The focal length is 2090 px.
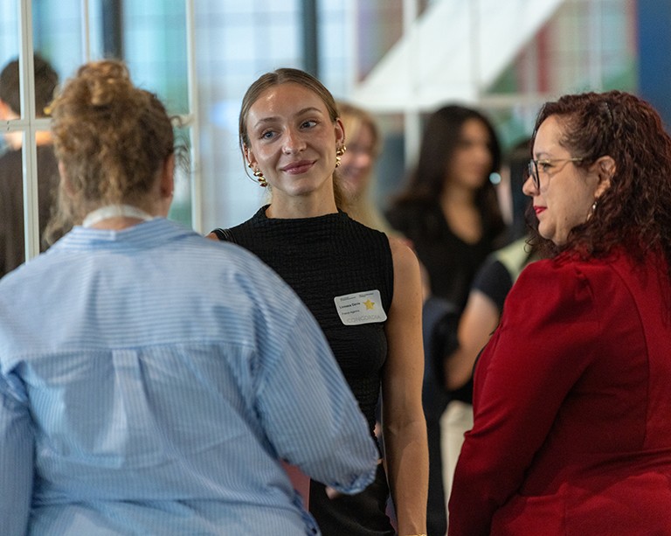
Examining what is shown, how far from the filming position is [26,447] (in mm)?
3098

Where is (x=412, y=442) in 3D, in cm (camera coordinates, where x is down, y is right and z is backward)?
(37, 16, -439)

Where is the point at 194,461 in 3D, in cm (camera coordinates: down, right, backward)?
(28, -21, -307)

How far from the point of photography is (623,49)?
17500mm

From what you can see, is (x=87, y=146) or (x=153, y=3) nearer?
(x=87, y=146)

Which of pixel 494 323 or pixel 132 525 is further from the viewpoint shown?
pixel 494 323

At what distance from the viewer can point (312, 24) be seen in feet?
53.9

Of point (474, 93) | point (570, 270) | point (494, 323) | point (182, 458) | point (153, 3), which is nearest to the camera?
point (182, 458)

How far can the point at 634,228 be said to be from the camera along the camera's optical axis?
4.00 m

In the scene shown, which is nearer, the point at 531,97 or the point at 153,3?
the point at 153,3

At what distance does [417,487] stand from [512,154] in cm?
421

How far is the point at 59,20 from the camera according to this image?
4805mm

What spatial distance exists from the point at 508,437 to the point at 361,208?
11.6 feet

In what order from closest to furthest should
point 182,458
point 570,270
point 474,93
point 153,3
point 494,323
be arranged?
point 182,458 < point 570,270 < point 153,3 < point 494,323 < point 474,93

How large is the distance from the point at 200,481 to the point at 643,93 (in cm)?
1011

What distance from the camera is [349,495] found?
429 cm

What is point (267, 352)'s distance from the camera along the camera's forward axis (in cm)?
310

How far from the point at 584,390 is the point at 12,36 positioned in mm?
1551

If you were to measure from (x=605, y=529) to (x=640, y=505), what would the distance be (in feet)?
0.25

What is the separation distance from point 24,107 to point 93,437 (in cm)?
168

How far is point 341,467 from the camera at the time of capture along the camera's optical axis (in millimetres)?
3250

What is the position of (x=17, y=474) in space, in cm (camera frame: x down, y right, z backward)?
(30, -47, -308)

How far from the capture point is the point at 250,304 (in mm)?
3072
